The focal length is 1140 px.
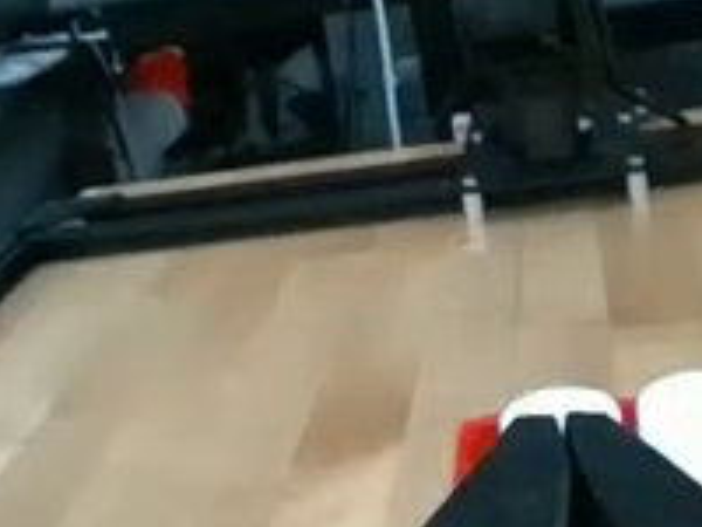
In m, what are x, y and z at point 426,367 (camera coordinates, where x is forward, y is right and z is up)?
(0.531, 0.037, -0.048)

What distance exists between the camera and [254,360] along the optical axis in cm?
57.3

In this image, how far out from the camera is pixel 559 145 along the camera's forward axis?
718mm

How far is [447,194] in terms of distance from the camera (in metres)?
0.723

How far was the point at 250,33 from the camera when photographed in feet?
3.538

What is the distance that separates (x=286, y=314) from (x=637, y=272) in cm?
18.9

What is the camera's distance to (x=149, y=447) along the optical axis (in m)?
0.510

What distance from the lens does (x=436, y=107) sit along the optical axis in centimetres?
105.5

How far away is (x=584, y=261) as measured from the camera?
1.998ft

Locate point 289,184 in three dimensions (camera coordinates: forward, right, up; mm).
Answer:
(792, -40, 54)

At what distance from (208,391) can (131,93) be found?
191.7 centimetres

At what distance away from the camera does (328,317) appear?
607 mm

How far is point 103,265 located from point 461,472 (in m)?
0.458

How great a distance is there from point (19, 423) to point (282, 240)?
0.231 meters

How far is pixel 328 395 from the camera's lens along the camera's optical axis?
0.524 metres

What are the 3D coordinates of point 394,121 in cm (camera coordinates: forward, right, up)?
(106.4, 4.4, 13.2)
